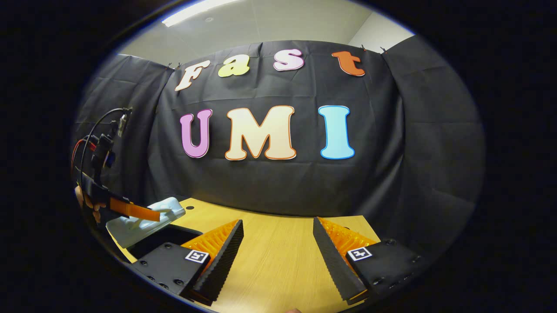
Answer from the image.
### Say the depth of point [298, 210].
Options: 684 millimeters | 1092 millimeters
684 millimeters

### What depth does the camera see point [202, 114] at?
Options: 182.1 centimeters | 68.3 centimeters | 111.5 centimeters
68.3 centimeters

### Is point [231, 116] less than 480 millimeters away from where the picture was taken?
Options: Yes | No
No

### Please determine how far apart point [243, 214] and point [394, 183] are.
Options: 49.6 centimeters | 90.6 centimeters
90.6 centimeters

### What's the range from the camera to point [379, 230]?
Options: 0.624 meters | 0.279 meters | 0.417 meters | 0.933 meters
0.624 meters

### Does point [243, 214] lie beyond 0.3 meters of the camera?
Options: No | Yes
Yes

